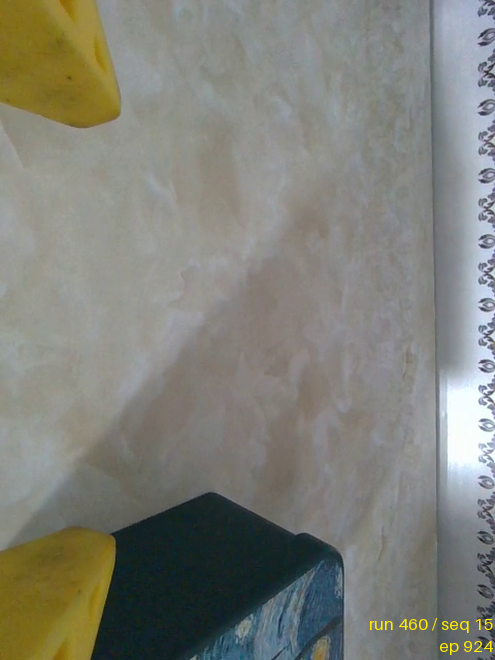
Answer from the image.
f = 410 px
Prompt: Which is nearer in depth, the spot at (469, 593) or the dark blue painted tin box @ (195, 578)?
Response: the dark blue painted tin box @ (195, 578)

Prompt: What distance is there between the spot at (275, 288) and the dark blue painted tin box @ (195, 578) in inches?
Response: 6.1in

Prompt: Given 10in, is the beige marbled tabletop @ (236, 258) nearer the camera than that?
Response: yes

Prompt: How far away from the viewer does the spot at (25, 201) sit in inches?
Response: 5.8in

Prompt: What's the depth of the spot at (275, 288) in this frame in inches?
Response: 9.6in

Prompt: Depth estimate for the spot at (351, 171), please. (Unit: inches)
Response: 11.6in

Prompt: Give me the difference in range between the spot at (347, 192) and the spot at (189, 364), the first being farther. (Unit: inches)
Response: 3.5in

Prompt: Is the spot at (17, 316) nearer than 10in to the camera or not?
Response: yes

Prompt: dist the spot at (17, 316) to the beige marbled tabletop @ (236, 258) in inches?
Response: 4.4in

